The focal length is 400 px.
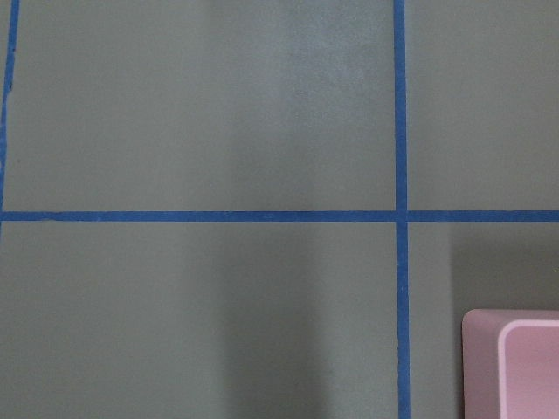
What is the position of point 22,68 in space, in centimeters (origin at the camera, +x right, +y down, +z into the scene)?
(-27.4, -14.9, 42.7)

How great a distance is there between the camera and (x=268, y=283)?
14.75 inches

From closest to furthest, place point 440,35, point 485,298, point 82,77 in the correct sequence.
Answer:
1. point 485,298
2. point 440,35
3. point 82,77

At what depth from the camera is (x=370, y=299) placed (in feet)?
1.188

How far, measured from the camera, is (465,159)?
1.187 ft

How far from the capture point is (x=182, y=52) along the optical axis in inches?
15.94

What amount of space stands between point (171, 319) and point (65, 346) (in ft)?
0.368

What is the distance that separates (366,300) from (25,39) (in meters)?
0.443

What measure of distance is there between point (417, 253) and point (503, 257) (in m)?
0.073

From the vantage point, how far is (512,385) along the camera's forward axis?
1.110ft

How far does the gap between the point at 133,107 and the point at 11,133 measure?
13.6 centimetres

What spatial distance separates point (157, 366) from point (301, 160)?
23.7cm

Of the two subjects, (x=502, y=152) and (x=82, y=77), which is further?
(x=82, y=77)

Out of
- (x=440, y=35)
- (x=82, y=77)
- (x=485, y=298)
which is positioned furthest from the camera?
(x=82, y=77)

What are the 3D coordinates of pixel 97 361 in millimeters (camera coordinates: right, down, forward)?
(-176, 148, 388)

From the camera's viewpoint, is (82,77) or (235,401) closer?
(235,401)

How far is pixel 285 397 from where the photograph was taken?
0.364 m

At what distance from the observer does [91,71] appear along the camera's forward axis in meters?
0.416

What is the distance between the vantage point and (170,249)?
38.9 centimetres

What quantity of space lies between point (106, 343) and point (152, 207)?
13.8cm

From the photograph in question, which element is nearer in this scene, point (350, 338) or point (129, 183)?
point (350, 338)

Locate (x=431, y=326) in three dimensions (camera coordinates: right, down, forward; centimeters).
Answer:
(13.2, 10.4, 35.4)

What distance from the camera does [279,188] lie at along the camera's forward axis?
1.250 ft
